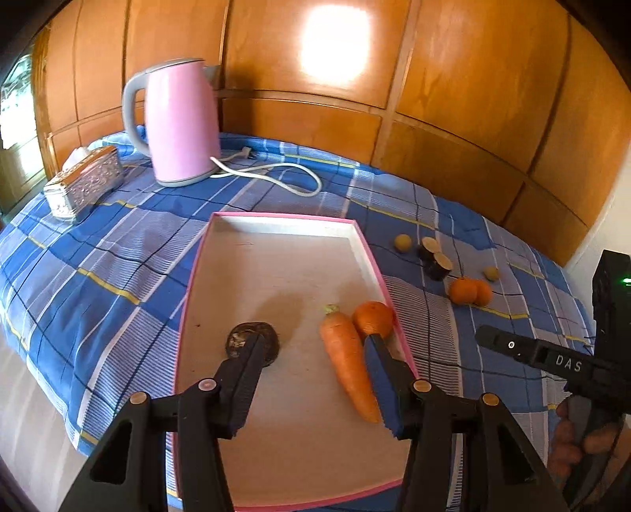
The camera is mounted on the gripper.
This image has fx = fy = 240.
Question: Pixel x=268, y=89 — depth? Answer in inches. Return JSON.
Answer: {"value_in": 16.2}

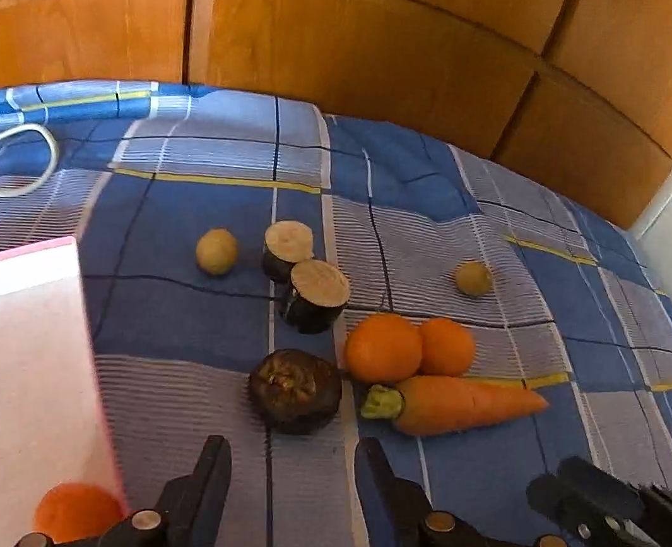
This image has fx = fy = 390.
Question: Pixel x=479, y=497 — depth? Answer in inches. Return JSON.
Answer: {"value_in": 6.8}

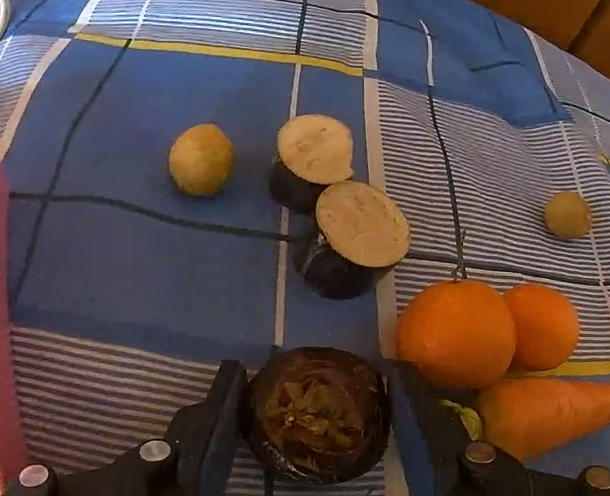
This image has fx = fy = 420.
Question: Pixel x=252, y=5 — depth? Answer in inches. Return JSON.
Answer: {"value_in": 8.6}

